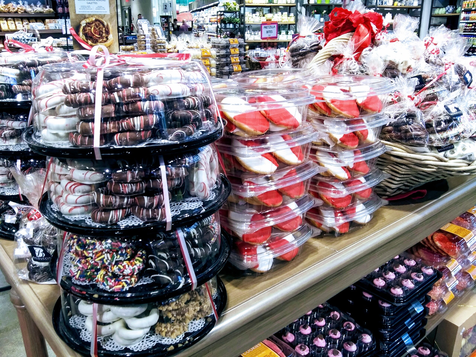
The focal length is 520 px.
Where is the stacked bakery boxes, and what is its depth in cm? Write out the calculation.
Position in the image: (267, 168)
Endpoints: (267, 70), (267, 271)
Span in the image = 271 - 70 = 201 px
True span ≈ 39.0 cm
Distance from the camera = focal length × true span / span in the image = 520 × 39.0 / 201 = 100.9 cm
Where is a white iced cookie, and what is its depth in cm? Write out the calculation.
Position in the image: (256, 161)
Endpoints: (231, 144), (274, 171)
Span in the image = √((274 - 231)² + (171 - 144)²) = 51 px
True span ≈ 9.5 cm
Distance from the camera = focal length × true span / span in the image = 520 × 9.5 / 51 = 96.9 cm
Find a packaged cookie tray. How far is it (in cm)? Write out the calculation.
Position in the image: (123, 108)
Endpoints: (32, 113), (215, 105)
Span in the image = √((215 - 32)² + (113 - 105)²) = 183 px
True span ≈ 26.9 cm
Distance from the camera = focal length × true span / span in the image = 520 × 26.9 / 183 = 76.4 cm
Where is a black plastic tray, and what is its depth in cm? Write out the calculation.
Position in the image: (120, 149)
Endpoints: (30, 148), (221, 135)
Span in the image = √((221 - 30)² + (148 - 135)²) = 191 px
True span ≈ 27.6 cm
Distance from the camera = focal length × true span / span in the image = 520 × 27.6 / 191 = 75.1 cm
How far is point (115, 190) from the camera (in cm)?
75.2
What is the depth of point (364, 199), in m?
1.221
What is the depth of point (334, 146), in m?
1.143
